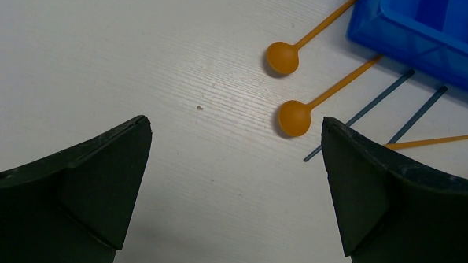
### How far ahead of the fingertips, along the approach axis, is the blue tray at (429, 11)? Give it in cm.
Only counting the approach direction, the blue tray is forward of the fingertip plane by 25 centimeters.

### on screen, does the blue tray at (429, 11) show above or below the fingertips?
The blue tray at (429, 11) appears above the fingertips in the picture.

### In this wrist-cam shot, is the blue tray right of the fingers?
Yes

